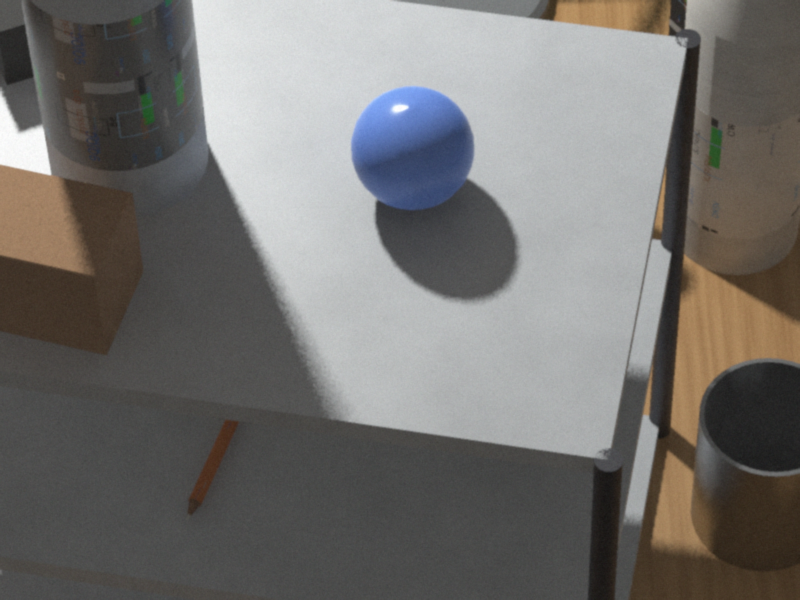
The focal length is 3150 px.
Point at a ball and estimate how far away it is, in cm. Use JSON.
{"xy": [412, 148], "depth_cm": 166.5}
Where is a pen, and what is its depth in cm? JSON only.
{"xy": [211, 466], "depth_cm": 182.9}
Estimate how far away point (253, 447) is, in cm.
184.6
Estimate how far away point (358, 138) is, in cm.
168.3
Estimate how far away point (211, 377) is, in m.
1.649
